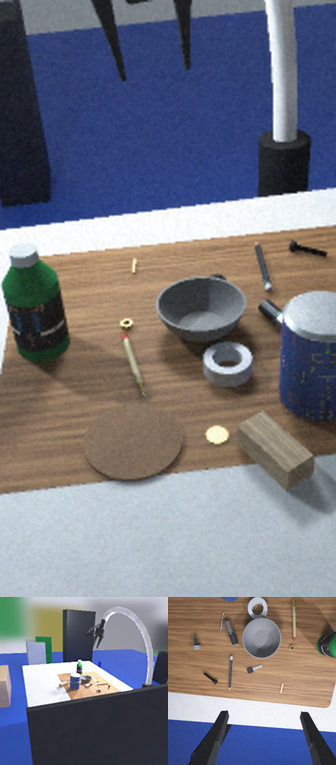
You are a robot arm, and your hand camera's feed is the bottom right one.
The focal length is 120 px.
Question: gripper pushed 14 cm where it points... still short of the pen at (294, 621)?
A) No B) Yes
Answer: B

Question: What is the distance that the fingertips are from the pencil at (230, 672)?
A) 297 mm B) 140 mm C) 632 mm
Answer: A

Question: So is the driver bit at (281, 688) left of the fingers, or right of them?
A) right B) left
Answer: A

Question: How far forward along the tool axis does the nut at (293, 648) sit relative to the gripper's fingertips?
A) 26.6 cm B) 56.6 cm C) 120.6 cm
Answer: A

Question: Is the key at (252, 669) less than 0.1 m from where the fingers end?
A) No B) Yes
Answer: A

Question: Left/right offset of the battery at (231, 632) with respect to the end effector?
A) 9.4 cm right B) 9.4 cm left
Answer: B

